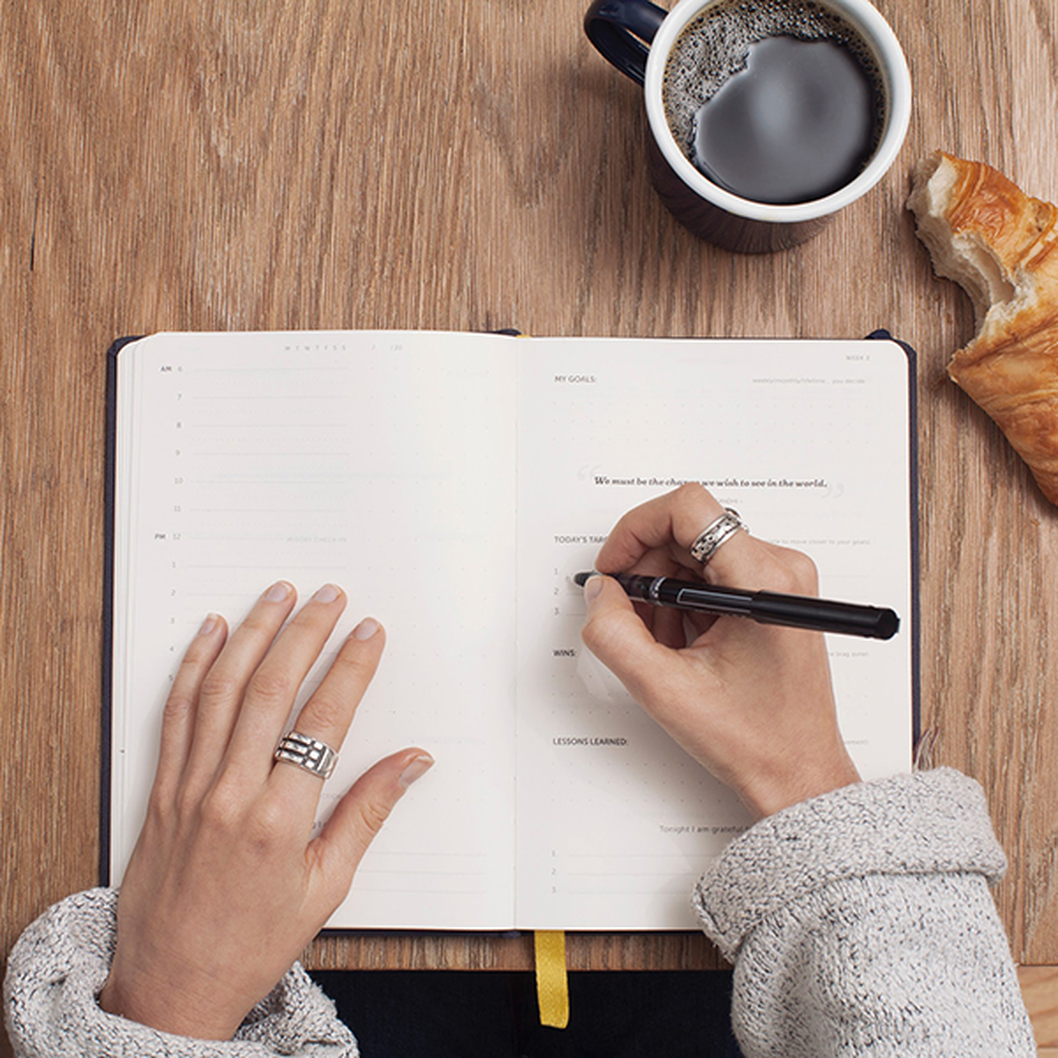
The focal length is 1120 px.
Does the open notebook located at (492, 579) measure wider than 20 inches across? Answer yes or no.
No.
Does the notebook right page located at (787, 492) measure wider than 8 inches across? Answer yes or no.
No.
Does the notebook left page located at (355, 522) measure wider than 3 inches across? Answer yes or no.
Yes.
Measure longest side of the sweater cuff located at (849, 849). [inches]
About 4.1 inches.
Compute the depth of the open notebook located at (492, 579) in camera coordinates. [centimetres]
About 42.1 centimetres.
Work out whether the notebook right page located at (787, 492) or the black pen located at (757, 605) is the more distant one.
The notebook right page.
